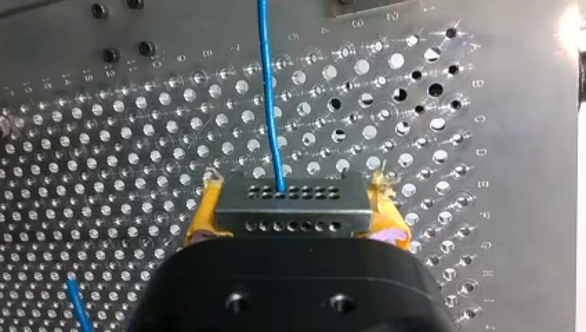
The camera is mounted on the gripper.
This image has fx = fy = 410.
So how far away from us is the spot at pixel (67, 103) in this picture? 0.322 metres
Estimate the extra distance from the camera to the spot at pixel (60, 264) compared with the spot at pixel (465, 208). 0.095 metres
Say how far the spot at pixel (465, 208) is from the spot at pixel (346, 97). 0.111 metres
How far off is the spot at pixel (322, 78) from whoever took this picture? 0.262 metres
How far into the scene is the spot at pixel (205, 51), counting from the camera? 0.277 metres
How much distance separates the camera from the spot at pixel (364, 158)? 0.277 metres
